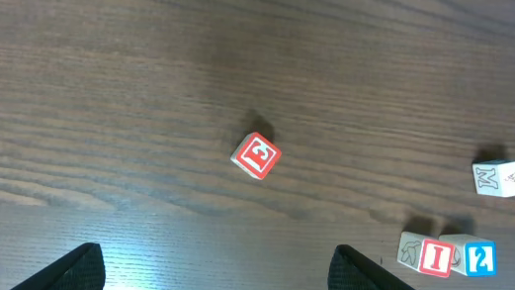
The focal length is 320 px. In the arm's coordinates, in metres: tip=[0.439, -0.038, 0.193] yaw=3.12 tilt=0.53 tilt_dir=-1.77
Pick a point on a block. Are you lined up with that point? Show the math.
Block: at (473, 263)
Where the gripper would land: (189, 198)
Error right in the image ≈ 0.253 m
Error up in the image ≈ -0.055 m
Image right, in the arm's axes = (cos(yaw), sin(yaw)) = (cos(3.12), sin(3.12)) = (-1.000, 0.022)
Image up, in the arm's axes = (-sin(yaw), cos(yaw)) = (-0.022, -1.000)
Move = error right × image right + error up × image up = 0.253 × (-1.000, 0.022) + (-0.055) × (-0.022, -1.000) = (-0.252, 0.061) m
Target = tip + move = (0.439, -0.038) + (-0.252, 0.061) = (0.187, 0.023) m
Length of the move = √((-0.252)² + 0.061²) = 0.259 m
Lined up (within 0.02 m)? 0.259 ≥ 0.02, so no
